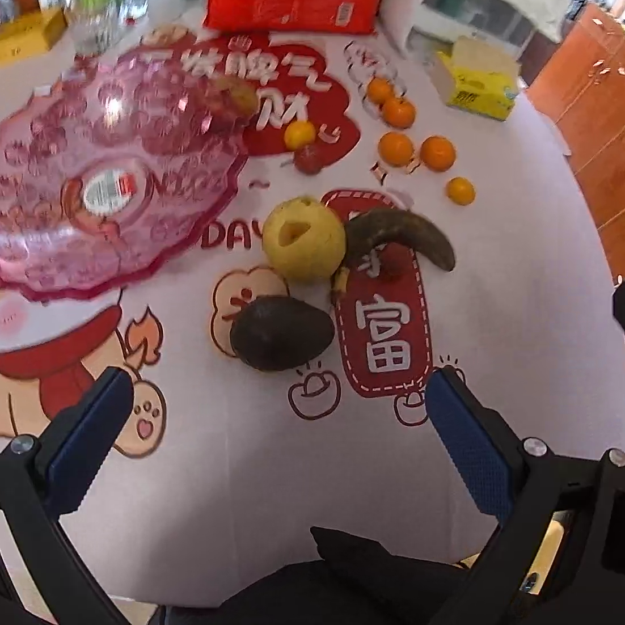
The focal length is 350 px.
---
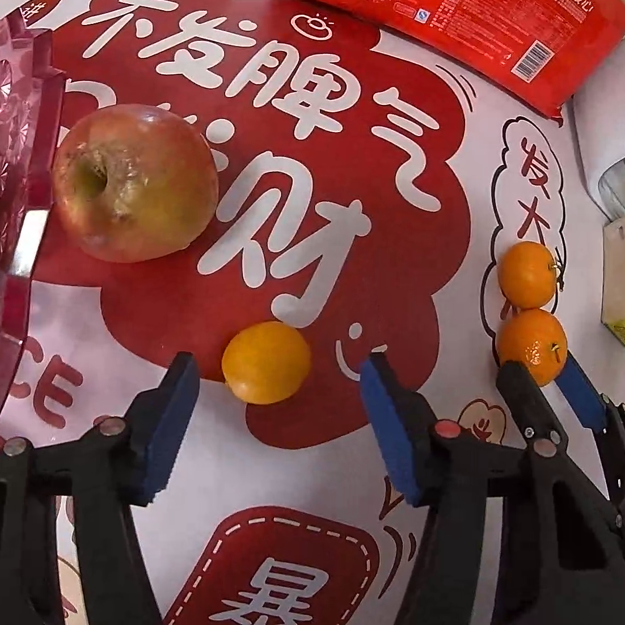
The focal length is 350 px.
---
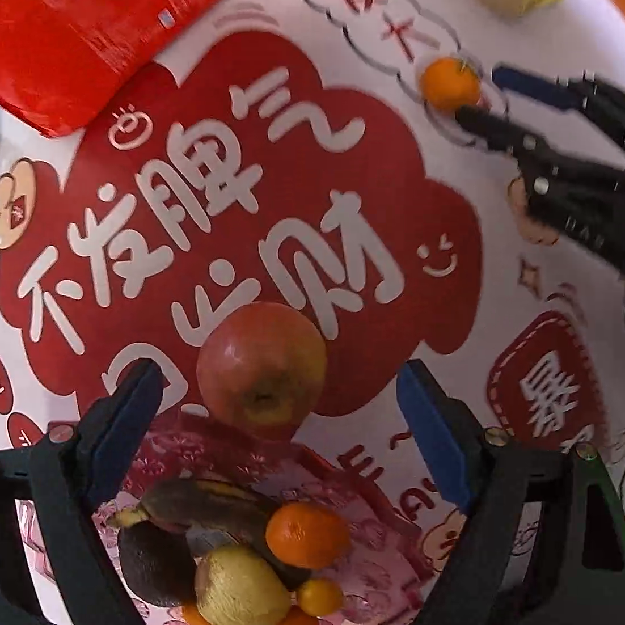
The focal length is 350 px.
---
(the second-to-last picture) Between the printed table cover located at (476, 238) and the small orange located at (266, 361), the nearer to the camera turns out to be the small orange.
